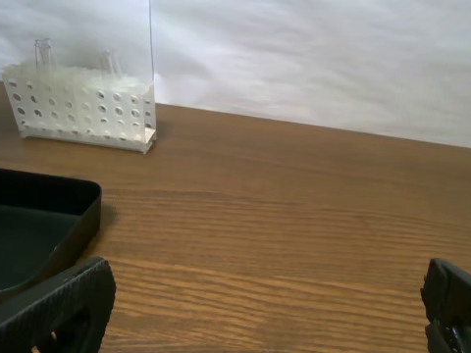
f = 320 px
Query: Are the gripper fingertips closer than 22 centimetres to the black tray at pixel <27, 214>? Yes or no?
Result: no
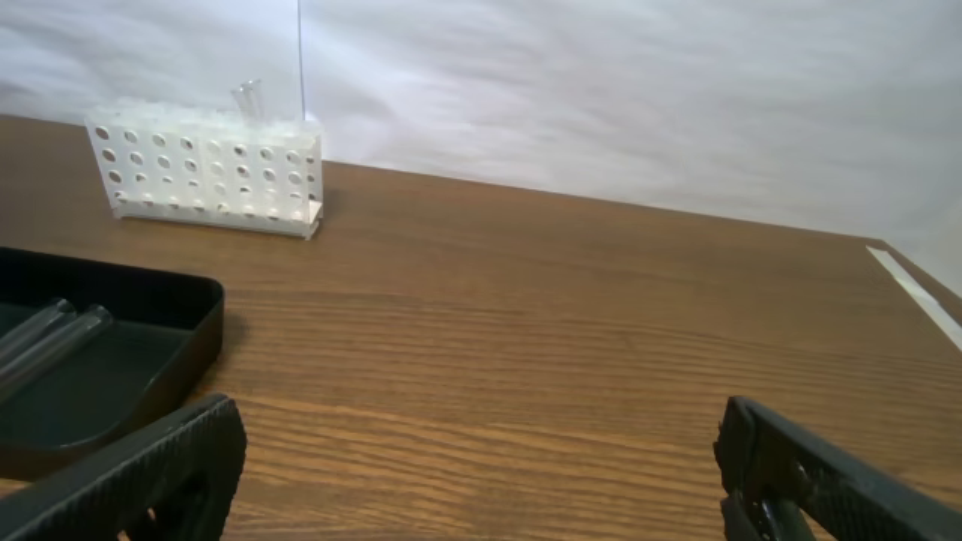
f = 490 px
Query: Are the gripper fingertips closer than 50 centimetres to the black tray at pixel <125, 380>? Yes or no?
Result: yes
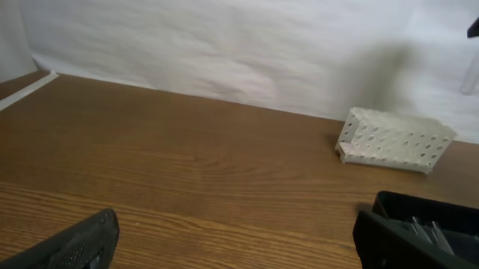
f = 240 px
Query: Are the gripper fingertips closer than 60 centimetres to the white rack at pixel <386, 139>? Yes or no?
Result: yes
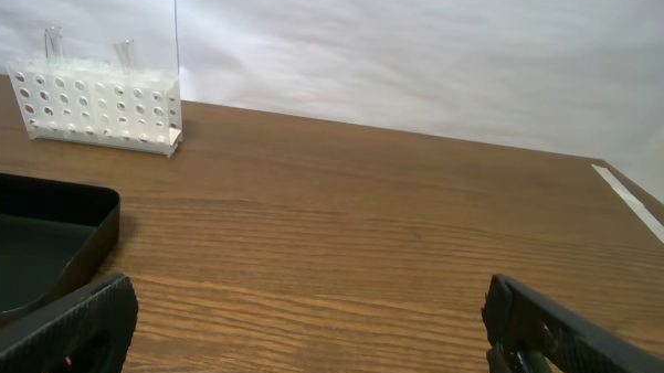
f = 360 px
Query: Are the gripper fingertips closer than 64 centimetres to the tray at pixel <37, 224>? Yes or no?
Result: yes
